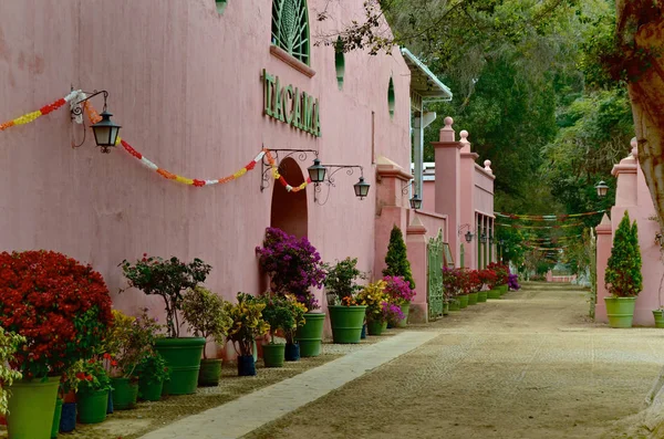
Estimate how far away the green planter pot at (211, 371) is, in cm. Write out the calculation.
Edge pixels: (210, 358), (210, 386)
Real span ≈ 32.2 cm
Apparent span = 386 - 358 = 28 px
Focal length ≈ 1080 px
Distance from the camera = focal length × real span / apparent span = 1080 × 32.2 / 28 = 1242.0 cm
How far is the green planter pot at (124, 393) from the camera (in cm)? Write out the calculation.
Edge pixels: (124, 377), (124, 409)
Real span ≈ 30.7 cm
Apparent span = 409 - 377 = 32 px
Distance from the camera = focal length × real span / apparent span = 1080 × 30.7 / 32 = 1036.1 cm
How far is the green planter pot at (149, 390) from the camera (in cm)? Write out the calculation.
Edge pixels: (138, 391), (162, 391)
Real span ≈ 24.0 cm
Apparent span = 162 - 138 = 24 px
Distance from the camera = focal length × real span / apparent span = 1080 × 24.0 / 24 = 1080.0 cm
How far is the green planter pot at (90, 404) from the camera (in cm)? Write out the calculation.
Edge pixels: (92, 390), (92, 423)
Real span ≈ 29.0 cm
Apparent span = 423 - 390 = 33 px
Distance from the camera = focal length × real span / apparent span = 1080 × 29.0 / 33 = 949.1 cm
